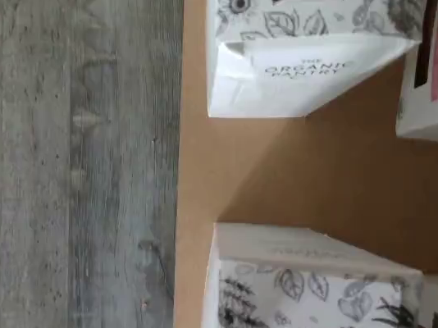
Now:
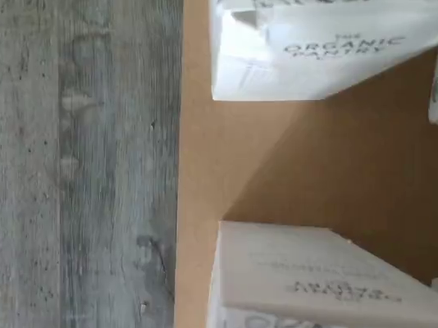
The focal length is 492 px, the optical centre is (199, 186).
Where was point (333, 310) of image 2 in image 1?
[301, 262]
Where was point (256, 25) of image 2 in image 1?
[243, 53]
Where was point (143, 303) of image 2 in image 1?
[144, 302]
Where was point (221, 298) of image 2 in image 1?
[218, 254]
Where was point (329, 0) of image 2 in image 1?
[295, 35]
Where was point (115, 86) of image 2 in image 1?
[120, 106]
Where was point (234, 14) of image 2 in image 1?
[227, 44]
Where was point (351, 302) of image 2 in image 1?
[314, 258]
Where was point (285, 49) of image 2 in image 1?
[266, 70]
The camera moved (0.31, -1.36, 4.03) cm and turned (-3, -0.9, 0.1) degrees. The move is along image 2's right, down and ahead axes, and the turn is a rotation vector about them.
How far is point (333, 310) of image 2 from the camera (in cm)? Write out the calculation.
Same point in image 1: (301, 262)
Lens distortion: small
Corrected for the turn = (301, 262) rotated by (3, 0.9, -0.1) degrees = (308, 236)
Disparity in y = 236 − 310 = -74 px
Pixels from centre = 236 − 186 = 50 px
Depth = (focal length × move down − pixels from centre × move ahead) ÷ disparity = (492 × (-1.36) − 50 × 4.03) ÷ (-74) = (-669.12 − 201.5) ÷ (-74) = -870.62 ÷ (-74) = 11.8 cm
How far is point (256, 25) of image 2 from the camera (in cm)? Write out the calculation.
Same point in image 1: (243, 53)
Lens distortion: small
Corrected for the turn = (243, 53) rotated by (3, 0.9, -0.1) degrees = (251, 25)
Disparity in x = 251 − 256 = -5 px, too small to triangulate
Depth ≈ 11.5 cm
